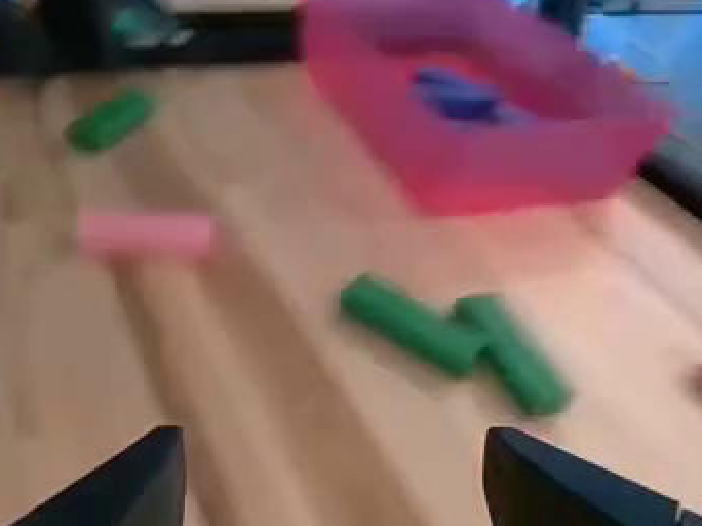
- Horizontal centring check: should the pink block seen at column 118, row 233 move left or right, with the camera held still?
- right
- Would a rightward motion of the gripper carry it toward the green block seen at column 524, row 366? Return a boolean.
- true
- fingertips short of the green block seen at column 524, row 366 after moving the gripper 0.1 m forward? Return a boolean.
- true
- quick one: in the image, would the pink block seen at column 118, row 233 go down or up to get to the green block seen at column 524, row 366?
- down
